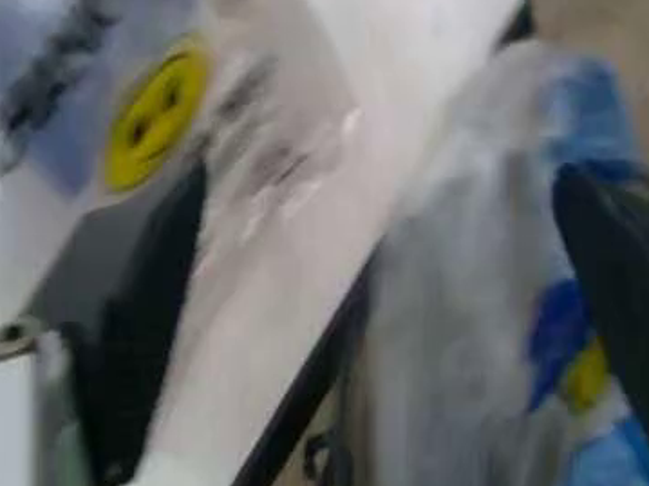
### Depth reading at point (67, 73)?
399mm

### Depth reading at point (51, 183)?
402mm

### Depth reading at point (203, 465)?
618mm

### Depth reading at point (346, 197)?
669mm

